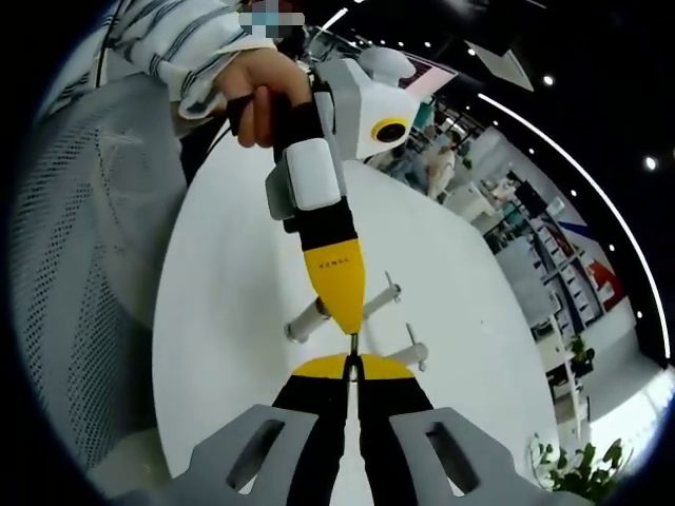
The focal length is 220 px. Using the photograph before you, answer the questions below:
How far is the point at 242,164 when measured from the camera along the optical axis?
1.004 feet

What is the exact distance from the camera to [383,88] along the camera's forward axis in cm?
10.9

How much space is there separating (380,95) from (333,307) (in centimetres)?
12.6

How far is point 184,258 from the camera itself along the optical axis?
17.7cm

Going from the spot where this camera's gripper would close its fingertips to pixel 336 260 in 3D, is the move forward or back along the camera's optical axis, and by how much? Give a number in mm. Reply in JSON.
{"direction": "back", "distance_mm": 26}

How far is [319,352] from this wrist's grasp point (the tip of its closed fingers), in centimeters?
9.3

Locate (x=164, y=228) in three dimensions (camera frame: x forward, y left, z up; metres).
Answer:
(0.183, 0.203, 0.033)

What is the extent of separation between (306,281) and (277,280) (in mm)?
35

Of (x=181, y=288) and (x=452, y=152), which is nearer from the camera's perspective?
(x=181, y=288)

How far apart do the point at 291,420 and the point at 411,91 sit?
0.797m

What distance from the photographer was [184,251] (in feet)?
0.593

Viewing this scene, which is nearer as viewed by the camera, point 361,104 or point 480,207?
point 361,104

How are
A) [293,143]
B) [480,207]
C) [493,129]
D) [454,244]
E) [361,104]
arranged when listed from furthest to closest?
[493,129]
[480,207]
[454,244]
[361,104]
[293,143]

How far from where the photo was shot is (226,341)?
16.1cm

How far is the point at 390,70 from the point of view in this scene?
0.365 feet

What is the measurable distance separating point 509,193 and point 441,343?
427.2cm

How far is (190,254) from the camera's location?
184 mm

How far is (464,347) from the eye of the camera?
35.0 cm

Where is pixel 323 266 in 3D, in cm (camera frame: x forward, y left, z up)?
(9.9, 1.1, -0.4)

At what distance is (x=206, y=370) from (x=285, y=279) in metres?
0.129

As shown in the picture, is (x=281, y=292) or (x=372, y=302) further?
(x=372, y=302)

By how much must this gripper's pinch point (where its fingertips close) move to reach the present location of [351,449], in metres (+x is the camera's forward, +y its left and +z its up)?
(0.028, 0.001, -0.120)

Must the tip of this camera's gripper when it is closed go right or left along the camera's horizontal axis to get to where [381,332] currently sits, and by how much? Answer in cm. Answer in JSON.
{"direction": "right", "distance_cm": 3.7}

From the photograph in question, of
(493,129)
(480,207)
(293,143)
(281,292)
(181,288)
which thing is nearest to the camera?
(293,143)

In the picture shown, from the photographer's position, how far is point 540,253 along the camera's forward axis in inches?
136.09

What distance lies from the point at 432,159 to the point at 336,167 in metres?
2.296

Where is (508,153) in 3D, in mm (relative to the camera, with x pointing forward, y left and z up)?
(4002, -3929, 2561)
